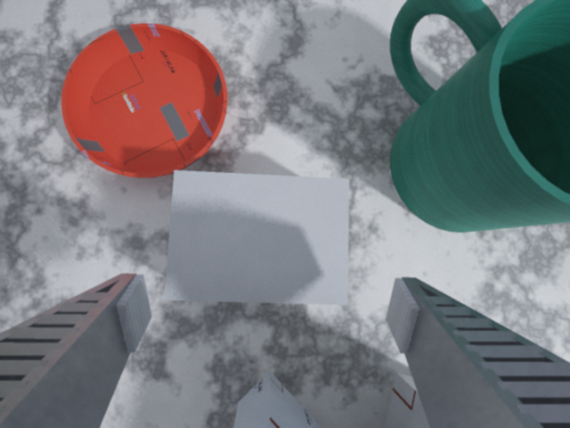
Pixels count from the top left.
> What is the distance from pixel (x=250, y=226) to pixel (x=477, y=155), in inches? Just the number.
3.4
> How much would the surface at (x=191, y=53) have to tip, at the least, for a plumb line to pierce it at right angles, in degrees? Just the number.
63
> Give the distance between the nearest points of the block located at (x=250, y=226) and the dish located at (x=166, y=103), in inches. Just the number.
0.3
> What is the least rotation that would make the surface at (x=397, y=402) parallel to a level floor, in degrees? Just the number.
90
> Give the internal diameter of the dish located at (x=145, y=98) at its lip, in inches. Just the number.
3.0
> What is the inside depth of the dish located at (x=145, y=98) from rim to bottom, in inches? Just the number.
0.5
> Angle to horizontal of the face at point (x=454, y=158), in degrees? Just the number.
90
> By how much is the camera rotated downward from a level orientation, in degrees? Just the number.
82
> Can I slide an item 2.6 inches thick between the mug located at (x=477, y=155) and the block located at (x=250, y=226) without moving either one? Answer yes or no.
No
